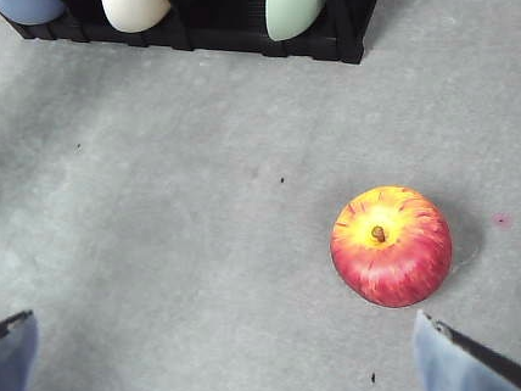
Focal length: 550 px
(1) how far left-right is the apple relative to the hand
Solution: Right 9.0 cm.
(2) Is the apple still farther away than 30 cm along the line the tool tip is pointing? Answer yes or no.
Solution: No.
